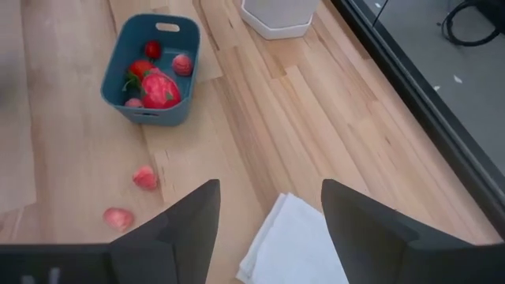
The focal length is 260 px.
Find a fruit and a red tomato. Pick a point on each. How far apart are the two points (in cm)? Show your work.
Fruit: pixel (181, 63), depth ≈ 37.5 cm
Red tomato: pixel (160, 90), depth ≈ 32.0 cm
Offset across the image ≈ 5.2 cm
Depth offset = 37.5 - 32.0 = 5.5 cm
Total distance = sqrt(offset across the image^2 + depth offset^2) = sqrt(5.2^2 + 5.5^2) = 7.6 cm
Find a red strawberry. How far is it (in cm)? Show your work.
Location: (144, 177)
Edge pixels: (137, 170), (156, 188)
Span in the image = sqrt((156 - 137)^2 + (188 - 170)^2) = 26 px
True span ≈ 3.1 cm
Distance = focal length * true span / span in the image = 260 * 3.1 / 26 = 31.0 cm
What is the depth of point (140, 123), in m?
0.354
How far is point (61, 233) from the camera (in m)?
0.292
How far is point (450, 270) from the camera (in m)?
0.048
